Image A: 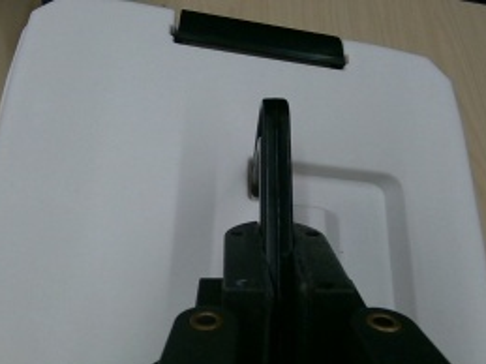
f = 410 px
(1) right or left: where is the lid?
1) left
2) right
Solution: 1)
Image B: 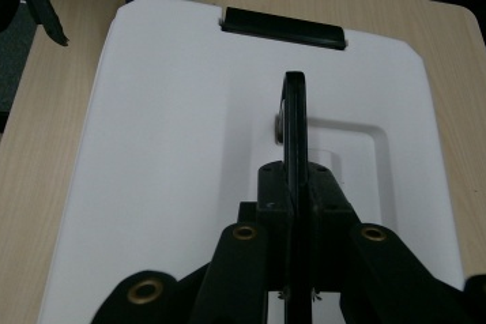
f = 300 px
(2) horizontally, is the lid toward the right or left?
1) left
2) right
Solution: 1)
